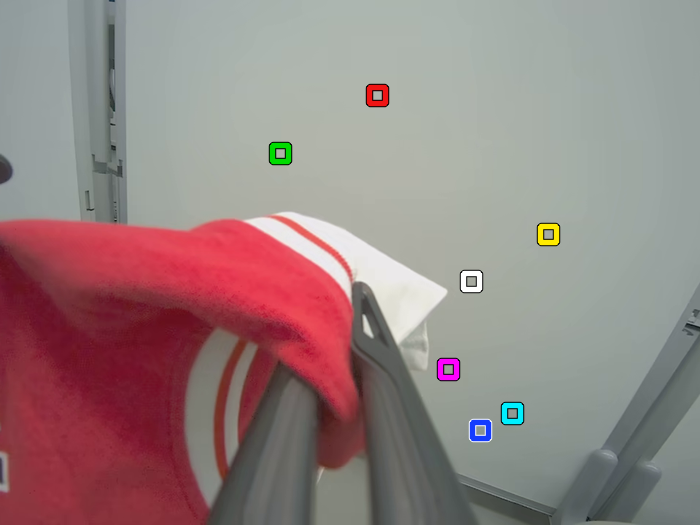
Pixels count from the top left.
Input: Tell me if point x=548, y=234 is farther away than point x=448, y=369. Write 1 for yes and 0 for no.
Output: 0
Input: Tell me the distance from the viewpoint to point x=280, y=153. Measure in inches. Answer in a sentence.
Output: The estimated depth of point x=280, y=153 from the camera is 23.0 inches.
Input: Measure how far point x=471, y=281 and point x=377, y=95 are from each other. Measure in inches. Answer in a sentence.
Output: As the crow flies, point x=471, y=281 to point x=377, y=95 is 12.5 inches.
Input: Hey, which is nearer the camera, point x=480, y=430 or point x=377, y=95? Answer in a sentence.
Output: In the comparison between point x=480, y=430 and point x=377, y=95, the closer to the camera is point x=377, y=95.
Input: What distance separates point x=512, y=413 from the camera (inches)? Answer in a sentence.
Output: Seen from the camera, point x=512, y=413 lies at a depth of 24.4 inches.
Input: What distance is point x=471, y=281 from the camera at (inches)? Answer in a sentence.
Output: Point x=471, y=281 is at a depth of 22.6 inches.
